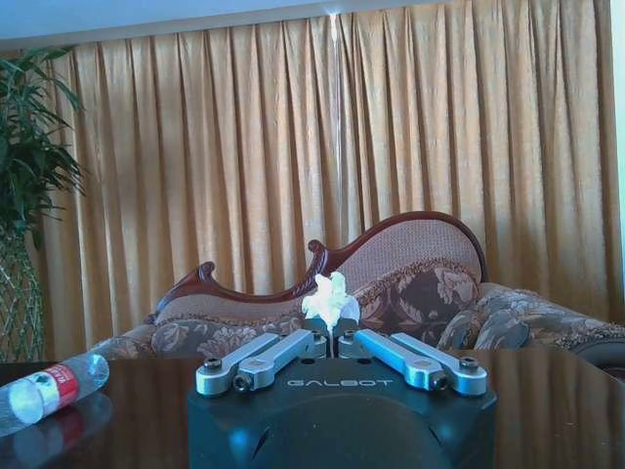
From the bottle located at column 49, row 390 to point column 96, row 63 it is 2.64 metres.
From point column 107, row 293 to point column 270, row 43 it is 1.97 metres.
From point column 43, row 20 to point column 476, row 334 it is 2.68 metres.
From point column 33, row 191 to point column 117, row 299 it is 0.92 metres.
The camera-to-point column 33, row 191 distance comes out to 1.91 metres.
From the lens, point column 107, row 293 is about 2.57 metres away.
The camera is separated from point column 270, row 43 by 2.43 metres.
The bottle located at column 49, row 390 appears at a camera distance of 0.53 metres.
